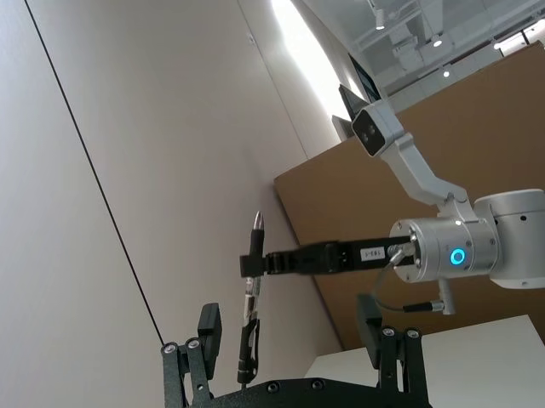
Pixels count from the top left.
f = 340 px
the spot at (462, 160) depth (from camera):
32.4in
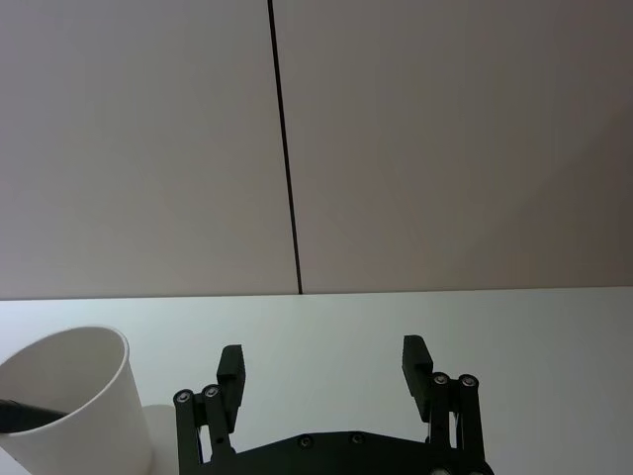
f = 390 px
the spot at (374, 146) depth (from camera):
15.4in
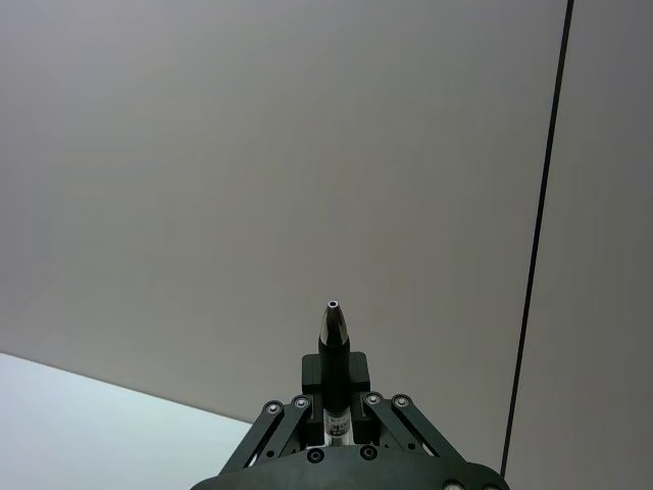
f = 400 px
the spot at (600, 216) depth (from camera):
12.8in
